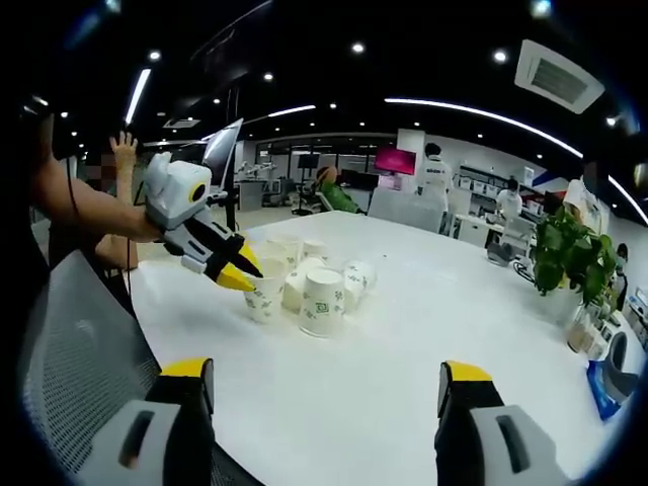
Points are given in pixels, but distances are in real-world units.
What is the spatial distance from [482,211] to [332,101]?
392.7cm

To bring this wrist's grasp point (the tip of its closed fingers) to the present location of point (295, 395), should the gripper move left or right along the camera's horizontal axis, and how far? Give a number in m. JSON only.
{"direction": "left", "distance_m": 0.044}

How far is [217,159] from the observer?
604mm

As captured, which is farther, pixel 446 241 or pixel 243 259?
pixel 446 241

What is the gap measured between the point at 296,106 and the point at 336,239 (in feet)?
14.278

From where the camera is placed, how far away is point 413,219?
1128 millimetres

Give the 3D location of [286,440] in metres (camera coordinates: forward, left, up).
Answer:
(0.147, 0.037, -0.171)

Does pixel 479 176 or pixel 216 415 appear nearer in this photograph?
pixel 216 415

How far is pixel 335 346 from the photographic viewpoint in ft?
0.927

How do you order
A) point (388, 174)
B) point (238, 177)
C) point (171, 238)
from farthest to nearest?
point (238, 177), point (388, 174), point (171, 238)

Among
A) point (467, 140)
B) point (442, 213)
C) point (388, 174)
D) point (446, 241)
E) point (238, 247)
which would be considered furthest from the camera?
point (467, 140)

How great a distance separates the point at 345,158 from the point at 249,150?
8.300 feet

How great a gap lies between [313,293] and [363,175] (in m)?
4.687

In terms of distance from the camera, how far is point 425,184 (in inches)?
83.96

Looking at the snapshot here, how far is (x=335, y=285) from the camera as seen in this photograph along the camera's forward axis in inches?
11.15

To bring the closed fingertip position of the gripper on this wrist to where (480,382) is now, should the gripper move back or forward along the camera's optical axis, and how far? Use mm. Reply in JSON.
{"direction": "back", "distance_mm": 62}

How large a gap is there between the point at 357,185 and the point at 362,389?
15.520 feet

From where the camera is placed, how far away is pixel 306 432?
0.159m

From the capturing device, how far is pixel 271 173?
4980 mm

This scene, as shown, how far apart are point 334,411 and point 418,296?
0.323 metres

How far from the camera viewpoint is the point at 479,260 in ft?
2.356

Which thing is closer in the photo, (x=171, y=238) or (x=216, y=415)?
(x=216, y=415)

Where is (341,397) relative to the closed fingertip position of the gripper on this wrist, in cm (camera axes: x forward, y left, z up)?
(7.6, -0.8, -9.8)

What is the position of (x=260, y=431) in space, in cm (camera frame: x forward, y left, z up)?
(15.2, 6.2, -16.7)

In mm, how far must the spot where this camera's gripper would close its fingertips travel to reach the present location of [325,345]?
168

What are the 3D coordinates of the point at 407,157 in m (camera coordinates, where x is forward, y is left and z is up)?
(2.653, -1.191, 1.483)

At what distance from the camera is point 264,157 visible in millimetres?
4952
